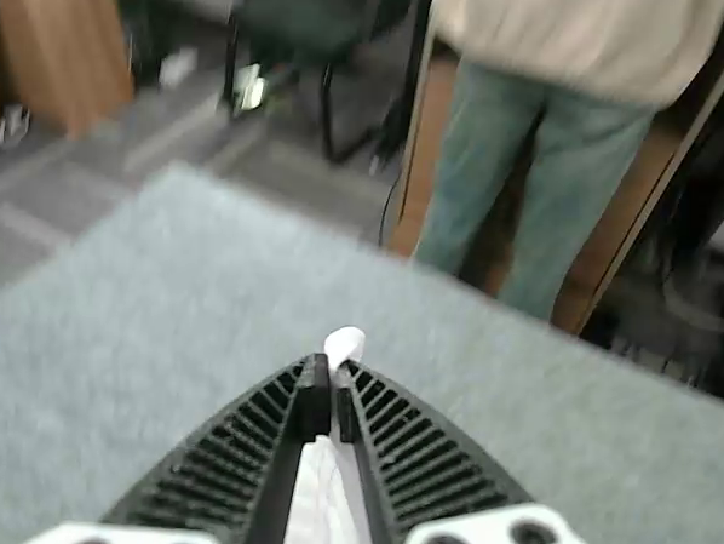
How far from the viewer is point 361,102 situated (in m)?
2.384

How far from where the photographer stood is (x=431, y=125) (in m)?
1.212

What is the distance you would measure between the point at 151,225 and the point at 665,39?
0.729 metres

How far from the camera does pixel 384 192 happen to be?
1967 mm

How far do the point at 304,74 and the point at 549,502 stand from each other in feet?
7.421

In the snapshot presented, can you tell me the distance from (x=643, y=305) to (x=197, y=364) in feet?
5.398

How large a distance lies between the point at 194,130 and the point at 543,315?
1.536 metres

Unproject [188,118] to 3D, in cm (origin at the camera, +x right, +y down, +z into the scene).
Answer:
(-68.5, -60.6, 217.6)

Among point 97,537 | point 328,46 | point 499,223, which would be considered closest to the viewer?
point 97,537

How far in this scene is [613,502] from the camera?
1.471 ft

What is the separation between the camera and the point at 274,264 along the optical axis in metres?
0.600

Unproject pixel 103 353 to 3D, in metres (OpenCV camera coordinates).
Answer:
(-0.233, 0.073, 0.497)

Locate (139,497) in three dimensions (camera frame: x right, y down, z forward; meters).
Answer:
(-0.033, 0.034, 0.083)

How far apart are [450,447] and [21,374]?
0.490 m

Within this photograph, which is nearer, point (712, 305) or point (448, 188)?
point (448, 188)

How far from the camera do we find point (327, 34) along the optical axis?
1760 millimetres

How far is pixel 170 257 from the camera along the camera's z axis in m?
0.592

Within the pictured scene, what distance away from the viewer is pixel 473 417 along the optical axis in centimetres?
49.0

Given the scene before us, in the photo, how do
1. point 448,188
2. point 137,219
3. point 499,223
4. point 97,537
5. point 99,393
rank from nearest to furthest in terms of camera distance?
1. point 97,537
2. point 99,393
3. point 137,219
4. point 448,188
5. point 499,223

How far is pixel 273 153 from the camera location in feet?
6.844

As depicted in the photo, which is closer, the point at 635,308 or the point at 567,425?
the point at 567,425

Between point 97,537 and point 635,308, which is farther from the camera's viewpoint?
point 635,308

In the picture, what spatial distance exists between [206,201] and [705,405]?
1.873 ft
